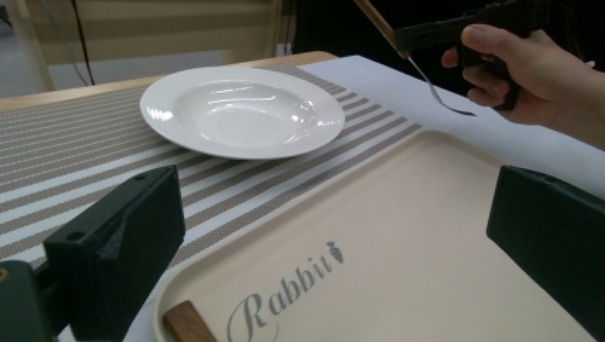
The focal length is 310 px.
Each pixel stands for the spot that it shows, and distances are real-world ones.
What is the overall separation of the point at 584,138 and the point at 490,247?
17.6 cm

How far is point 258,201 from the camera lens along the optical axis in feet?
0.876

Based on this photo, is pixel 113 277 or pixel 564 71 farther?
pixel 564 71

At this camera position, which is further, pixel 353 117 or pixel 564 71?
pixel 353 117

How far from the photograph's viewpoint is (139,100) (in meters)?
0.379

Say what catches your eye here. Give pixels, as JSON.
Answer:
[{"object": "fork", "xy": [434, 91]}, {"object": "white sheet", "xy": [457, 134]}]

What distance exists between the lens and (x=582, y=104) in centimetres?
29.6

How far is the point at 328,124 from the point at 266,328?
0.214 metres

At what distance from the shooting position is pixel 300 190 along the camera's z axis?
0.287 m

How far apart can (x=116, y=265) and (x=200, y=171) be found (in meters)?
0.233

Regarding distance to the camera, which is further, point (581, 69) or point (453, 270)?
point (581, 69)

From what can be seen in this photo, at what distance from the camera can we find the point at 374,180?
31.1 cm

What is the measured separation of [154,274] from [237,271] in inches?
5.36

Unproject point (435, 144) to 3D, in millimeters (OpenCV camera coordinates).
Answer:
(169, -34, 391)

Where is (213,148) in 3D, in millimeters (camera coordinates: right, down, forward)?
(-75, -19, 262)

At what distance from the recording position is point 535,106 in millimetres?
327

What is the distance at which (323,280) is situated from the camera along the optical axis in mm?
211

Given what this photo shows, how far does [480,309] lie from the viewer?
20.8cm
